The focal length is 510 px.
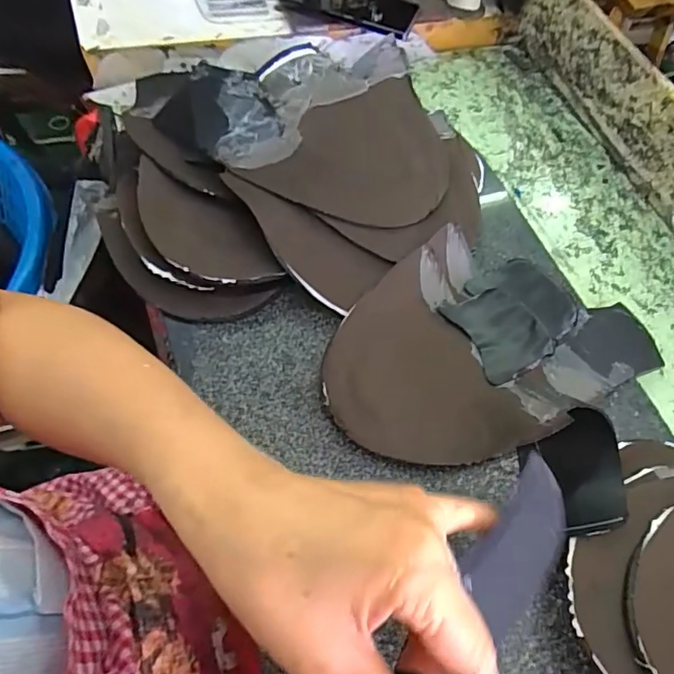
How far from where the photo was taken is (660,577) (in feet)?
0.910

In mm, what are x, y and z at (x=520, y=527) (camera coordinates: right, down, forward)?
(94, 97, 244)

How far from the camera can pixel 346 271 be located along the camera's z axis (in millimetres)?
418

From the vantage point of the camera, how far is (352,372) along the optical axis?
1.247ft

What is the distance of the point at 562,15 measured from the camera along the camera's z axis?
61.4 cm

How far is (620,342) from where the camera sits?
0.411m

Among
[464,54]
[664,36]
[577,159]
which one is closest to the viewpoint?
[577,159]

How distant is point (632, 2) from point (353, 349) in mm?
1531

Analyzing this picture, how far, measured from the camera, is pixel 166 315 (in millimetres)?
420

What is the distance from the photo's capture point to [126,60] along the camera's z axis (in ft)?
2.014

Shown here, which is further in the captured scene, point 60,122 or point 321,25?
point 60,122

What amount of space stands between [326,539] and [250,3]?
0.688m

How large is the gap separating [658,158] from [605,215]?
0.288 ft

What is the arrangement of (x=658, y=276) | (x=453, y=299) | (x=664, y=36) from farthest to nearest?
(x=664, y=36), (x=658, y=276), (x=453, y=299)

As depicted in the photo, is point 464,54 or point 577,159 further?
point 464,54

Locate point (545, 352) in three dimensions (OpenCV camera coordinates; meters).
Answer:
(0.162, 0.012, 0.370)

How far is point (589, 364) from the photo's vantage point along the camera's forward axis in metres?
0.386

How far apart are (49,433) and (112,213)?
0.782 feet

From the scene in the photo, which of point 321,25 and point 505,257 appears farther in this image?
point 321,25

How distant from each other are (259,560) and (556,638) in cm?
23.8

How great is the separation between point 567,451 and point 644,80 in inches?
17.52

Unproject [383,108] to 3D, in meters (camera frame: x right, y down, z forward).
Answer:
(0.046, -0.202, 0.457)

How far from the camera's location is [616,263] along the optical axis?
0.494 m
